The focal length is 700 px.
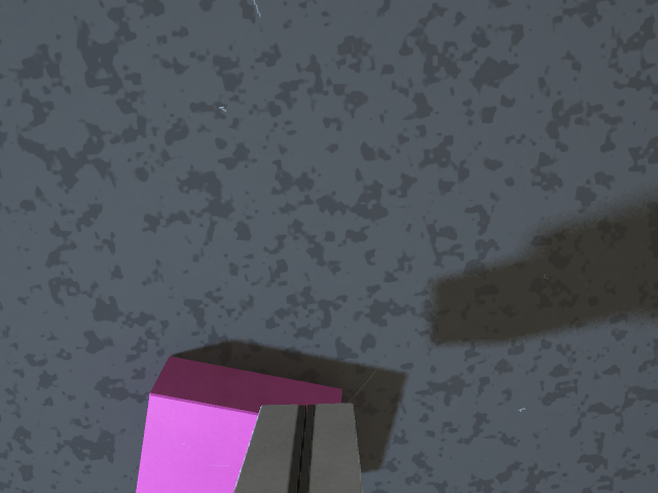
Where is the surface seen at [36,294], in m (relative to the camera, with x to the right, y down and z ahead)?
(-0.083, 0.014, 0.204)

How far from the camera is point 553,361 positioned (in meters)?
0.204

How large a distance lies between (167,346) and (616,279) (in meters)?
0.131

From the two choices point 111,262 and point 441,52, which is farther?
point 111,262

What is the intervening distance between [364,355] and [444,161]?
6.2 cm

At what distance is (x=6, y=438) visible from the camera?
22.0cm

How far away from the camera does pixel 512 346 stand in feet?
0.667

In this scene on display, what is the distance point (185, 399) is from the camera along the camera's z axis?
0.622 feet

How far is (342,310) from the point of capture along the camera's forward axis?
202mm

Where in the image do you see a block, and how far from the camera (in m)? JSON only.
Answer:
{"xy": [210, 423], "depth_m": 0.191}

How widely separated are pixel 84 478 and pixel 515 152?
16.5 cm

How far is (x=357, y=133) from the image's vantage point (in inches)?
7.25

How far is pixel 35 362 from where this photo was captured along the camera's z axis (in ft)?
0.692

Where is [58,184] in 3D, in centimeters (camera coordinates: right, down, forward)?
(-7.3, -1.7, 19.2)

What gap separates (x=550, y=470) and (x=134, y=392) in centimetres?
13.1

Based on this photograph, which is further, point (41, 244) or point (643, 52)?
point (41, 244)

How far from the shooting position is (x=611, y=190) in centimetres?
18.6
